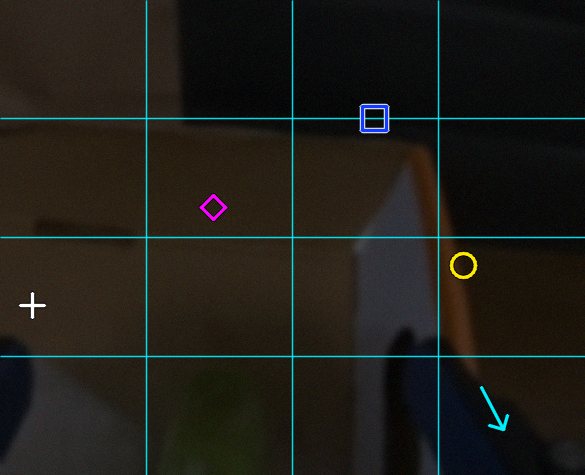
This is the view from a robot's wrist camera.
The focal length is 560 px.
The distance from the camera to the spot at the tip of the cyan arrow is 8.4 centimeters.
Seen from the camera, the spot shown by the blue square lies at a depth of 25.5 centimeters.
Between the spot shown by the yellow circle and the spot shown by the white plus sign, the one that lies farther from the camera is the spot shown by the yellow circle.
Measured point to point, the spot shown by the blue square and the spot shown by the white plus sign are 18.5 centimeters apart.
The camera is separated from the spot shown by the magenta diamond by 26.1 centimeters.
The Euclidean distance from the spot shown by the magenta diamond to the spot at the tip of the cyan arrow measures 19.7 centimeters.
